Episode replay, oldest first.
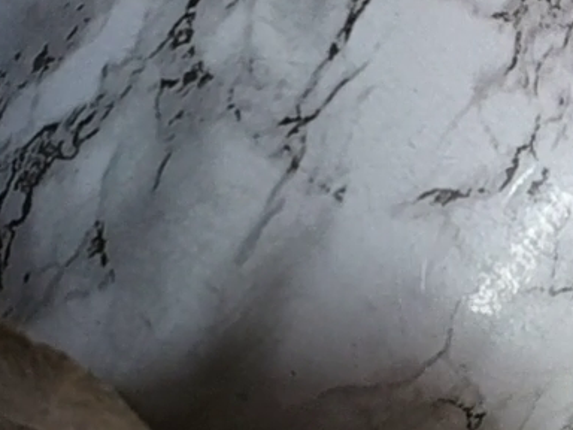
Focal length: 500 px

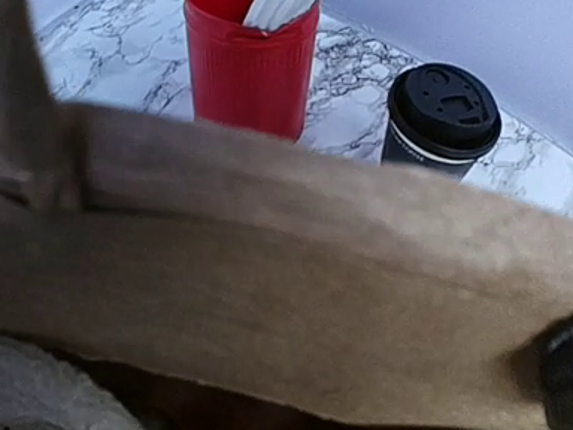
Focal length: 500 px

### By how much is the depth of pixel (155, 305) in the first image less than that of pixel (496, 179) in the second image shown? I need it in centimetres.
38.3 cm

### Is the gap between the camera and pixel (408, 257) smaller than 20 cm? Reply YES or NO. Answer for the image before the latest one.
YES

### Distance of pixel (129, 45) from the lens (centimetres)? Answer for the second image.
approx. 53.3 cm

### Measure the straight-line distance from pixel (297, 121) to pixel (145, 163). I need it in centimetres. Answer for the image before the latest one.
approx. 2.8 cm

